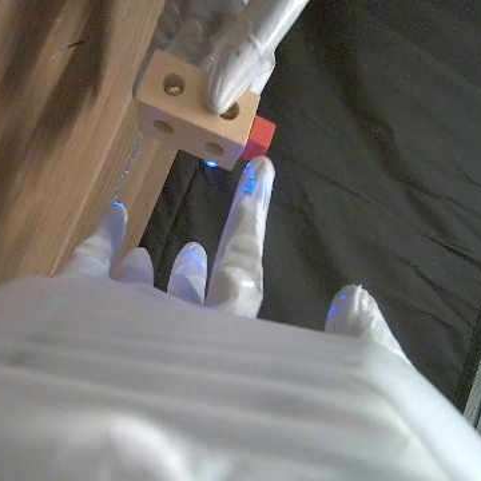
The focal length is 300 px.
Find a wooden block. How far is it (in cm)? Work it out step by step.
Location: (171, 86)
Edge pixels: (139, 86), (249, 134)
Apparent size = sqrt((249 - 139)^2 + (134 - 86)^2) = 120 px
Real size ≈ 6.2 cm
Distance from the camera = focal length * real size / apparent size = 300 * 6.2 / 120 = 15.5 cm
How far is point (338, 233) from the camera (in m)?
0.68
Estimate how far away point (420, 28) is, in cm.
73.2
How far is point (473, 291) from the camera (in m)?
0.69
